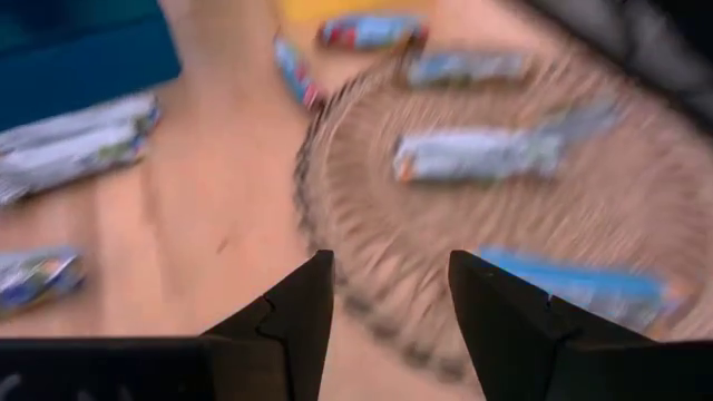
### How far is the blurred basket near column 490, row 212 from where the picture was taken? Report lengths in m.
0.291 m

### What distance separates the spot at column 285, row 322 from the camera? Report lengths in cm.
6.2 cm

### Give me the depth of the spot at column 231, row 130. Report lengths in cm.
36.3 cm

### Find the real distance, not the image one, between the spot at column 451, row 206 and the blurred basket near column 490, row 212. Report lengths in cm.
3.1 cm

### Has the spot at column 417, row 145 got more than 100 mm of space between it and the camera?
yes

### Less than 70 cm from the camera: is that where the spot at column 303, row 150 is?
yes

